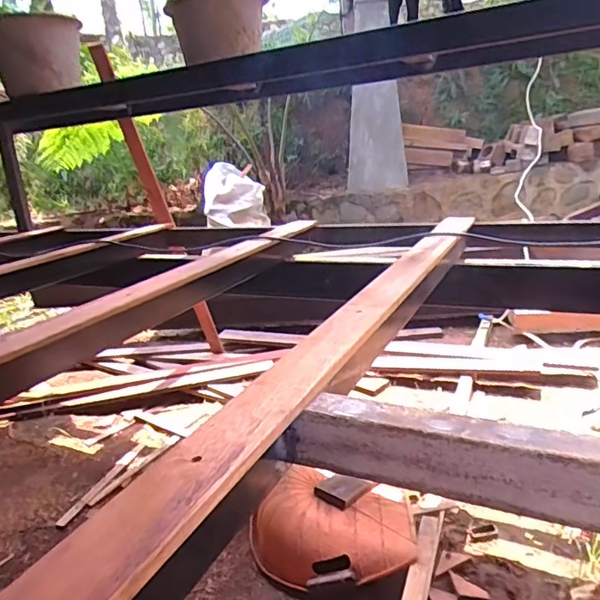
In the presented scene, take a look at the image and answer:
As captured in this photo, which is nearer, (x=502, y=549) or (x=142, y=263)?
(x=502, y=549)

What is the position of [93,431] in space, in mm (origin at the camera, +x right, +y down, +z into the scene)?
(-697, 442, 1744)

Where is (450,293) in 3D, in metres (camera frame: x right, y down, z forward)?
(0.582, -0.027, 2.037)

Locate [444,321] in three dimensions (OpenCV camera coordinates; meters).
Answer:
(0.569, 0.085, 2.074)

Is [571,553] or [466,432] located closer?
[466,432]

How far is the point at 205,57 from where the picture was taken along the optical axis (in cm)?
121.7

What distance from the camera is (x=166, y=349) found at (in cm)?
228.7

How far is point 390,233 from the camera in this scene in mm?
1413

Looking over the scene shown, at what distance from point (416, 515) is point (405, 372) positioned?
0.768 metres

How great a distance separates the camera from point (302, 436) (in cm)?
46.0

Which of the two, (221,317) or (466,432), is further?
(221,317)

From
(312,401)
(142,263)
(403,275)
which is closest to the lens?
(312,401)

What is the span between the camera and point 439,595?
3.503ft

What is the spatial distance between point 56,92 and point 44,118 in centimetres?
11.6

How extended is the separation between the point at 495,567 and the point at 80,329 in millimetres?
979

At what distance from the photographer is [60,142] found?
2.595 m

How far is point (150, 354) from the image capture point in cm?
223.4

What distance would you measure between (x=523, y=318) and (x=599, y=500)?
5.832 ft

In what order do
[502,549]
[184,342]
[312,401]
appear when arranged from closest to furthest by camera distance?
[312,401] < [502,549] < [184,342]

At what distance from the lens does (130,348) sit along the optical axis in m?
2.262

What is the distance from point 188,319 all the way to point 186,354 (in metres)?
0.163

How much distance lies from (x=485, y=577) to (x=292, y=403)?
917 millimetres

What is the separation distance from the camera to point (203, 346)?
217.7 centimetres
